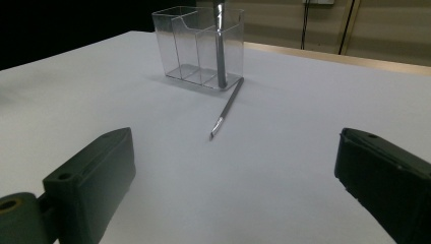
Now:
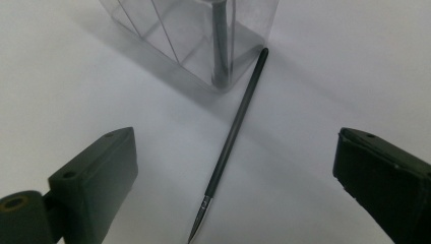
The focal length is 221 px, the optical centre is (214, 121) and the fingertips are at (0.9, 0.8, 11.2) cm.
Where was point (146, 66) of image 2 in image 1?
[185, 88]
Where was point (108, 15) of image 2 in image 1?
[164, 75]
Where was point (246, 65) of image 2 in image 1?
[232, 83]
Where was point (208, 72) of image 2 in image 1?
[217, 82]
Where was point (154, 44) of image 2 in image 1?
[189, 80]
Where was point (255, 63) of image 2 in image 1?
[236, 84]
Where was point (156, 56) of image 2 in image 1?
[189, 86]
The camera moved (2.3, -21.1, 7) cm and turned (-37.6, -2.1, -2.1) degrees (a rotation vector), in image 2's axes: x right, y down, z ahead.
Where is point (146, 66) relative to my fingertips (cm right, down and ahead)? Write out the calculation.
Match in image 1: (185, 88)
Lens distortion: small
Corrected for the turn = (185, 88) rotated by (37.6, 2.1, 2.1) degrees = (188, -109)
Shift in y = -109 - 66 = -175 px
Pixels from centre = -109 - 121 = -230 px
Depth = (focal length × move down - pixels from centre × move ahead) / shift = (221 × (-21.1) - (-230) × 7) / (-175) = (-4663.1 - (-1610)) / (-175) = -3053.1 / (-175) = 17.4 cm
Right of the camera = (x - centre x) × depth / focal length = (146 - 214) × 17.4 / 221 = -5.4 cm
Down from the camera = (y - centre y) × depth / focal length = (66 - 121) × 17.4 / 221 = -4.3 cm
Offset = (right, down, depth) - fingertips = (-5.4, -4.3, 17.4) - (0.9, 0.8, 11.2) = (-6.3, -5.1, 6.2) cm
Between the fingers? no
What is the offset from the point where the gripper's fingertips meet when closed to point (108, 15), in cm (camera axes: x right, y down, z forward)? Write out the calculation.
Match in image 1: (164, 75)
Lens distortion: small
Corrected for the turn = (164, 75) rotated by (37.6, 2.1, 2.1) degrees = (156, -138)
Shift in y = -138 - 15 = -153 px
Pixels from centre = -138 - 121 = -259 px
Depth = (focal length × move down - pixels from centre × move ahead) / shift = (221 × (-21.1) - (-259) × 7) / (-153) = (-4663.1 - (-1813)) / (-153) = -2850.1 / (-153) = 18.6 cm
Right of the camera = (x - centre x) × depth / focal length = (108 - 214) × 18.6 / 221 = -8.9 cm
Down from the camera = (y - centre y) × depth / focal length = (15 - 121) × 18.6 / 221 = -8.9 cm
Offset = (right, down, depth) - fingertips = (-8.9, -8.9, 18.6) - (0.9, 0.8, 11.2) = (-9.8, -9.7, 7.4) cm
Between the fingers? no
